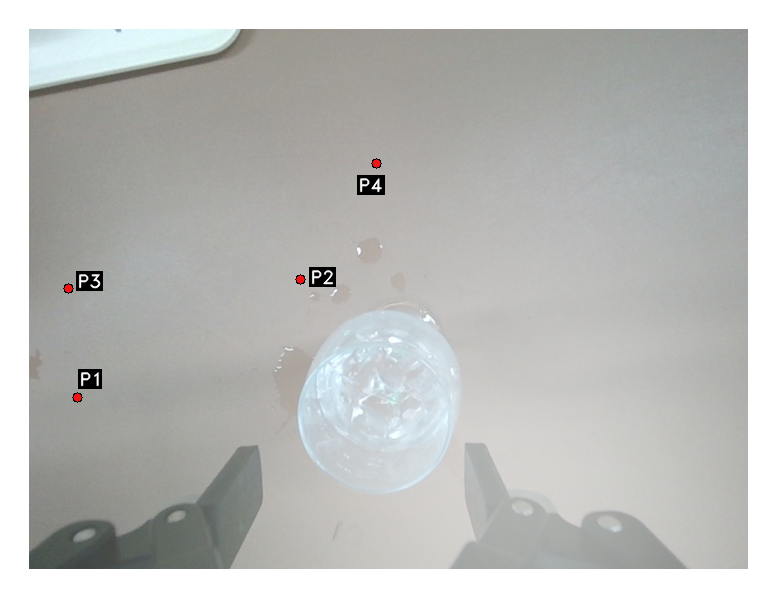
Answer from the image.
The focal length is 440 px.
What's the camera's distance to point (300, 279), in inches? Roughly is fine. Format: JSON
{"answer_in": 15}

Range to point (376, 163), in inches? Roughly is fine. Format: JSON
{"answer_in": 14}

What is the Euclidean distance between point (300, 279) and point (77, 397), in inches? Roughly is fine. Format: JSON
{"answer_in": 10}

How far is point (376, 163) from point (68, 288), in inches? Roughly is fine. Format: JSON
{"answer_in": 12}

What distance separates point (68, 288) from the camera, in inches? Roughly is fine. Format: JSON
{"answer_in": 16}

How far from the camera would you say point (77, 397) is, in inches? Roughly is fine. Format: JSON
{"answer_in": 16}

